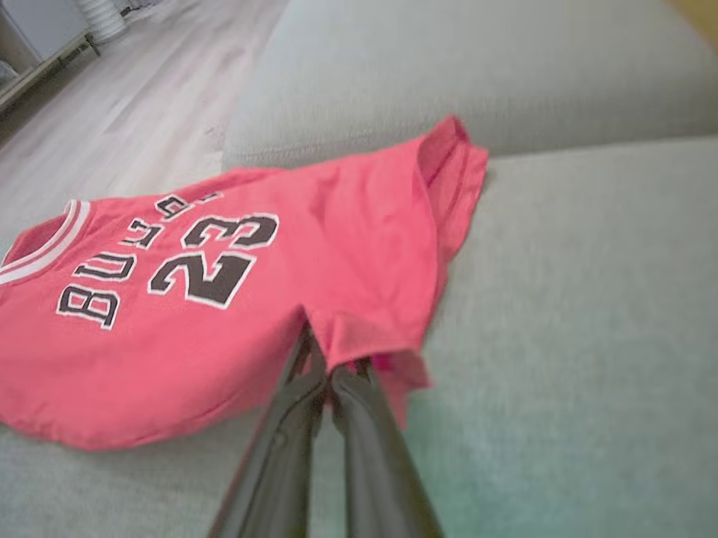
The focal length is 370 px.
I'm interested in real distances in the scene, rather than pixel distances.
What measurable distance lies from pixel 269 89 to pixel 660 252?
0.447m

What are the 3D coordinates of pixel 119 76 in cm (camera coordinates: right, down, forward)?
(-129.4, -104.6, 193.4)

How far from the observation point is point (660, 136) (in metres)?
0.371

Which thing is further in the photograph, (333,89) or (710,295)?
(333,89)

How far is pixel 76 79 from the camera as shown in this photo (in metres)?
2.131

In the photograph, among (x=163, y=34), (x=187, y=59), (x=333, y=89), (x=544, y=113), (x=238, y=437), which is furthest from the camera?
(x=163, y=34)

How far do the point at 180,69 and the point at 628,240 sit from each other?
205.4 centimetres

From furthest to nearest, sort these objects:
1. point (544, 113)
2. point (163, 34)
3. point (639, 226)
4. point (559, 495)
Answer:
point (163, 34), point (544, 113), point (639, 226), point (559, 495)

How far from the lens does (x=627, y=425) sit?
137 mm

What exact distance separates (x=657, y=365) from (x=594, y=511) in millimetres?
64

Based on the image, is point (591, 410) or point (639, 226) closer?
point (591, 410)

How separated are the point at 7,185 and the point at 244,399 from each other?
1.909 meters

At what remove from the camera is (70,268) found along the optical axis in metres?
0.271

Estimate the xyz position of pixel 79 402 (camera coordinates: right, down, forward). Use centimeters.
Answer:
(-14.9, 7.1, 17.7)

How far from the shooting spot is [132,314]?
0.221m

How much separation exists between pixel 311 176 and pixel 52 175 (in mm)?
1601

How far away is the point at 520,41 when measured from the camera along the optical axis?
409 mm

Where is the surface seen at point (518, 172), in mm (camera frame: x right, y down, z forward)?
(103, -62, 254)

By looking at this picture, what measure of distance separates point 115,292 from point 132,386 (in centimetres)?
9.2

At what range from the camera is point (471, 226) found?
0.735 feet

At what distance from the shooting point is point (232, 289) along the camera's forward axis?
0.218 meters

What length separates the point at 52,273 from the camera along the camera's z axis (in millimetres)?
275

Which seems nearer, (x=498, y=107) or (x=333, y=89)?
(x=498, y=107)
